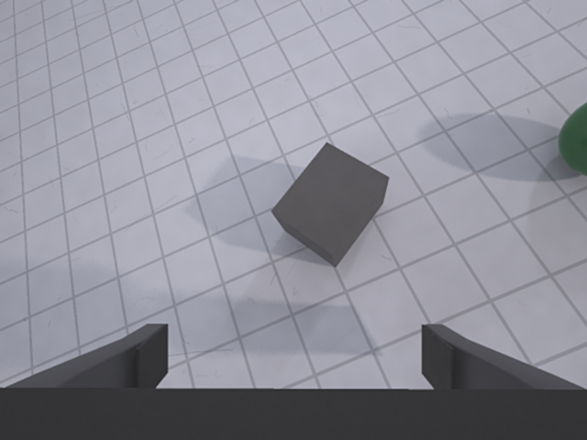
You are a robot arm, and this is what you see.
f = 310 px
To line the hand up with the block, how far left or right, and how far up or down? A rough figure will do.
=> right: 17 mm, up: 62 mm
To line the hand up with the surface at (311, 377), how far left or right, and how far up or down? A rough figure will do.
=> right: 8 mm, down: 22 mm
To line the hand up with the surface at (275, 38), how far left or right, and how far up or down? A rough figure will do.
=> left: 14 mm, up: 188 mm
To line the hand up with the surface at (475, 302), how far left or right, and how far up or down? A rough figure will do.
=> right: 87 mm, up: 15 mm
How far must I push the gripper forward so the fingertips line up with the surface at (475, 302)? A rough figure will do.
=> ~18 mm
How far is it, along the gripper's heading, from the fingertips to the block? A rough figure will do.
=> ~14 mm
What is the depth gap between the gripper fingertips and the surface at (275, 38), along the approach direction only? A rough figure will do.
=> ~100 mm
